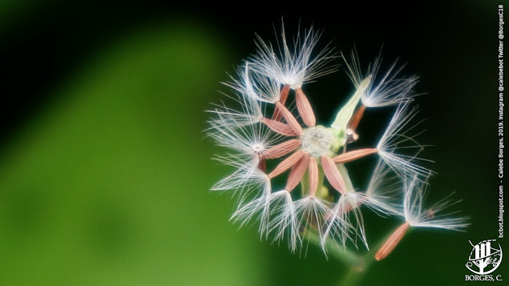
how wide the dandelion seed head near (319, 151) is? ~0.5 inches
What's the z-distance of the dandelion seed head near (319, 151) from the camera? ~1.6 inches
